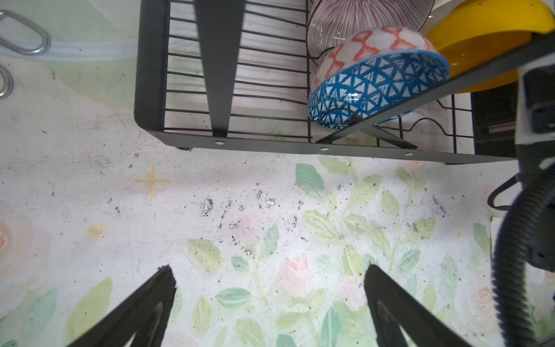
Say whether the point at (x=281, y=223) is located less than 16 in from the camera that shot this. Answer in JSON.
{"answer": true}
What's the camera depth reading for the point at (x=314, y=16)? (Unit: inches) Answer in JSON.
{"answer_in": 8.4}
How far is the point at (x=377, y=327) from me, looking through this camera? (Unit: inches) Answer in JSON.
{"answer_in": 3.5}
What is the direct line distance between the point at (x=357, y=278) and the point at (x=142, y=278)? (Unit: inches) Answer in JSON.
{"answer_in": 9.5}
